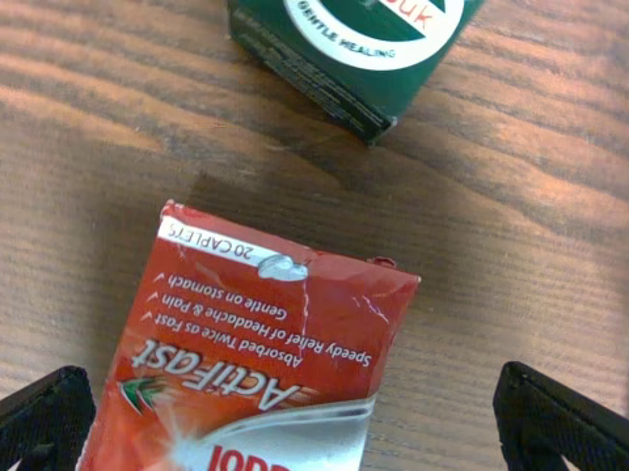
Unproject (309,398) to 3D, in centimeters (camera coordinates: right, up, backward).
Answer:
(-0.1, -3.9, -10.1)

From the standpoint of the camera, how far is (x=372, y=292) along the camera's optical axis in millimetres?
105

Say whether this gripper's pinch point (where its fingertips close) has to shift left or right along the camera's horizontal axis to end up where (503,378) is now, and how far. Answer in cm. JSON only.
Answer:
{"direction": "right", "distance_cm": 4.9}

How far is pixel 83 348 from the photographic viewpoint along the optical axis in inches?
5.13

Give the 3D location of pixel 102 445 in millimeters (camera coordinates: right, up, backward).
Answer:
(-49, -49, -95)

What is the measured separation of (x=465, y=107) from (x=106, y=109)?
126 millimetres

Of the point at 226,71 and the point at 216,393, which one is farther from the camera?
the point at 226,71

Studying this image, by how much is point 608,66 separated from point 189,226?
168mm

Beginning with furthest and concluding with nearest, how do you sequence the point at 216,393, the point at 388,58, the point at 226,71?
1. the point at 226,71
2. the point at 388,58
3. the point at 216,393

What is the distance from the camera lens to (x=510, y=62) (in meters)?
0.162

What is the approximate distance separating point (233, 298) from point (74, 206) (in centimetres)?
7.3

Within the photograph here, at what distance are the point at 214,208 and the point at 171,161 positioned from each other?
0.022m

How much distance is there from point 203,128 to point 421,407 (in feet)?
0.392

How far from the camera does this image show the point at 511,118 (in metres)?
0.160

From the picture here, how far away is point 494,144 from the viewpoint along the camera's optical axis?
158 mm

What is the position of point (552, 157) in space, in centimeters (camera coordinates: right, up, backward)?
(8.6, 2.8, -16.1)

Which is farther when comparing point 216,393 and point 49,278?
point 49,278

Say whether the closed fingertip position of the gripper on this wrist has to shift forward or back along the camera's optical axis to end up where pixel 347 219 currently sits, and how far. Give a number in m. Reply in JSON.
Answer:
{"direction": "forward", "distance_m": 0.053}

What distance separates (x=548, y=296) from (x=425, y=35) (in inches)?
3.88

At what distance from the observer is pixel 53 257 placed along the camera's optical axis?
0.132m

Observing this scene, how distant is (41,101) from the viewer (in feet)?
0.446

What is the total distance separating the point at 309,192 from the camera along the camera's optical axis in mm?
146

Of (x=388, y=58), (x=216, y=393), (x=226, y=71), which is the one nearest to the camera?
(x=216, y=393)

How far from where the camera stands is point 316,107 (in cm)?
15.0

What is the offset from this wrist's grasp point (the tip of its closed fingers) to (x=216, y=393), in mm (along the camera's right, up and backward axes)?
(-15, -3, -4)

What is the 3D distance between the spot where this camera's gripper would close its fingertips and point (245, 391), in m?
0.010

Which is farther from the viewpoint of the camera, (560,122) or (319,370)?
(560,122)
